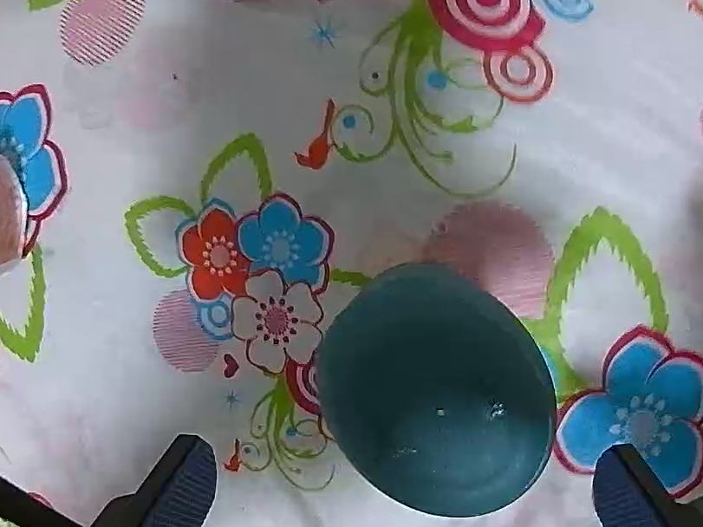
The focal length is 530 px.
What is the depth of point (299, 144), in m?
0.22
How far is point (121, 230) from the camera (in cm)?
22.5
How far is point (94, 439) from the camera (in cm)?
23.5
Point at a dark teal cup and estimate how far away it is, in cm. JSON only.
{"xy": [436, 393], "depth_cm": 11.8}
